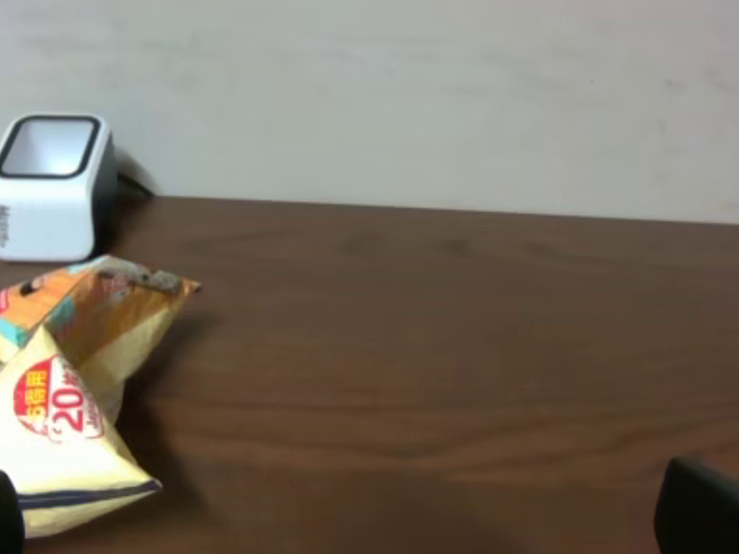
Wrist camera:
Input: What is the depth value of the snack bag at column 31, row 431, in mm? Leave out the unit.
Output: 228
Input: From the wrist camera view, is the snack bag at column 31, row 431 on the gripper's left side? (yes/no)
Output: Yes
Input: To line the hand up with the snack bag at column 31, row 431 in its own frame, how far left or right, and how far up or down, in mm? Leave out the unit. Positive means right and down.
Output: -109, 69
